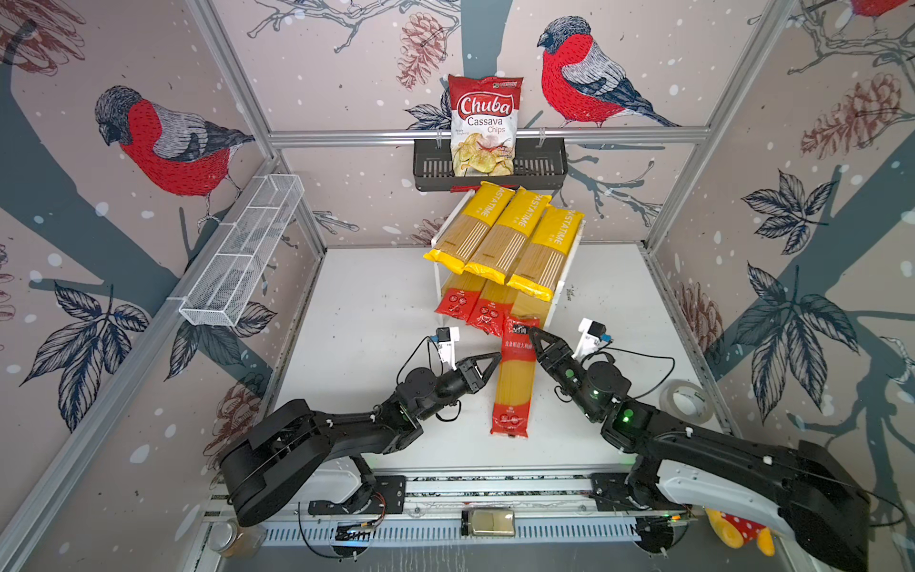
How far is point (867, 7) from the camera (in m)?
0.577
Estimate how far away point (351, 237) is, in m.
1.251
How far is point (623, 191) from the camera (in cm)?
112.0
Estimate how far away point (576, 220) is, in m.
0.792
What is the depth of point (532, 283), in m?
0.674
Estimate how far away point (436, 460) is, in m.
0.802
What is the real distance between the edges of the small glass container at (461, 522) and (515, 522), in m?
0.106
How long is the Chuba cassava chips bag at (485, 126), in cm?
24.4
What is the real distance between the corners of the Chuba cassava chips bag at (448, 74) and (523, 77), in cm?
18.6
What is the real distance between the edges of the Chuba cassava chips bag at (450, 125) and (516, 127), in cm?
16.7
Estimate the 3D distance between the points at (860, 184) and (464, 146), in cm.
76.3
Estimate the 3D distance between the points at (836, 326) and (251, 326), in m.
1.268
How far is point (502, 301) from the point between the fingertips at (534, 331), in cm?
13.5
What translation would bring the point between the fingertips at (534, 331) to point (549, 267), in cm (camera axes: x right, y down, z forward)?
1.8, -14.1, -5.9
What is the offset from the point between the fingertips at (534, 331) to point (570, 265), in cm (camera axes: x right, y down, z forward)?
6.1, -14.5, -5.7
